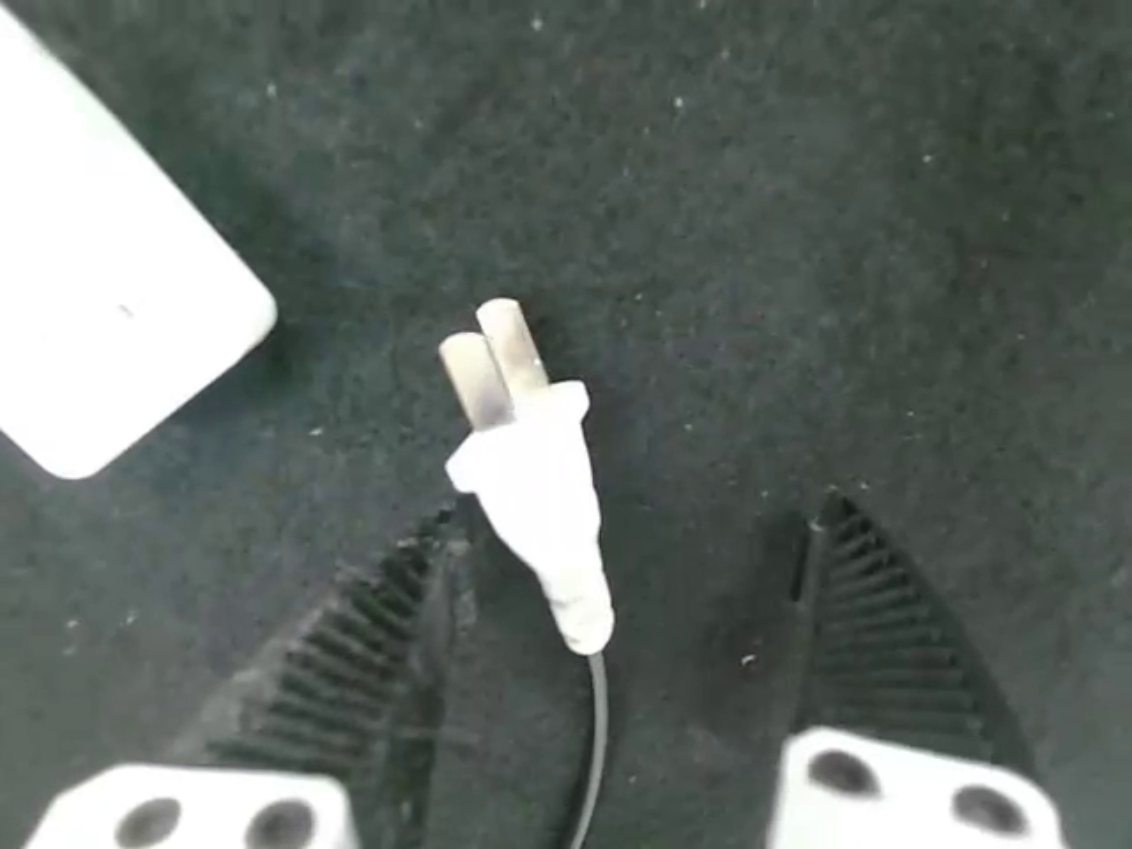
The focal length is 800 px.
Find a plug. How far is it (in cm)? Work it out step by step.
Pixel: (533, 480)
Edge pixels: (456, 487), (591, 471)
Size in pixels = sqrt((591 - 456)^2 + (487 - 471)^2) = 136 px
Real size ≈ 1.9 cm
Distance = focal length * real size / size in pixels = 800 * 1.9 / 136 = 11.2 cm
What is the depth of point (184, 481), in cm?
11.6
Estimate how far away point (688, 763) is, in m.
0.152
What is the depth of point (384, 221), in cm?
10.8
